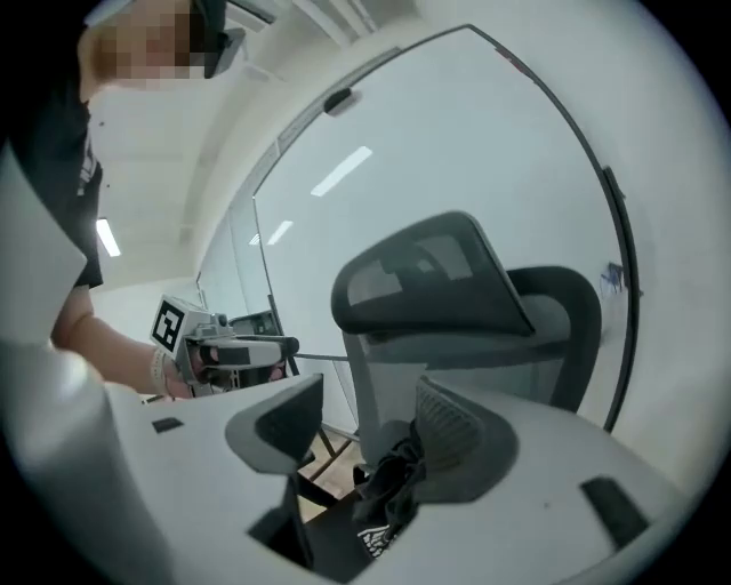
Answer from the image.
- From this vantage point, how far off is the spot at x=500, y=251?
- 30.9 cm
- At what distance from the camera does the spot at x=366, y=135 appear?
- 40.0 cm
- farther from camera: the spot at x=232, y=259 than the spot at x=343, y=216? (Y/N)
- Y
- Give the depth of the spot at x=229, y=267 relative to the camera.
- 173.9 cm
